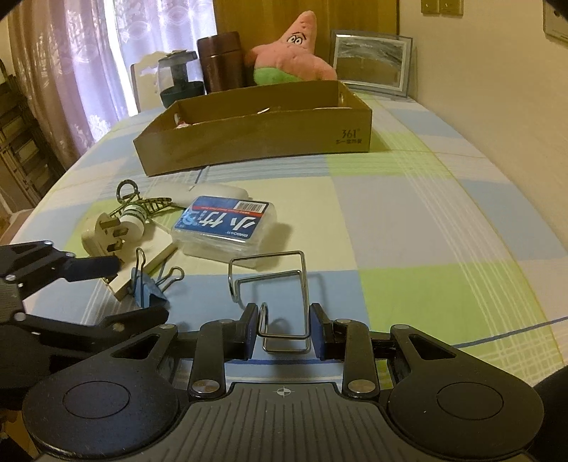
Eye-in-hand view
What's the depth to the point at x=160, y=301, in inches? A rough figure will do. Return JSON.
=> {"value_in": 8}
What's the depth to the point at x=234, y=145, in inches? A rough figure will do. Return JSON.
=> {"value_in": 13}
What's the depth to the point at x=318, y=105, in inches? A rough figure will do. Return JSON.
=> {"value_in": 19}
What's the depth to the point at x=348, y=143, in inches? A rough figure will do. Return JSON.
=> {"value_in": 13}
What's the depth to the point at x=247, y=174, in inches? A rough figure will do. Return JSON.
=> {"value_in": 13}
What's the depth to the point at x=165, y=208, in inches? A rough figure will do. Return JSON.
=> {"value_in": 12}
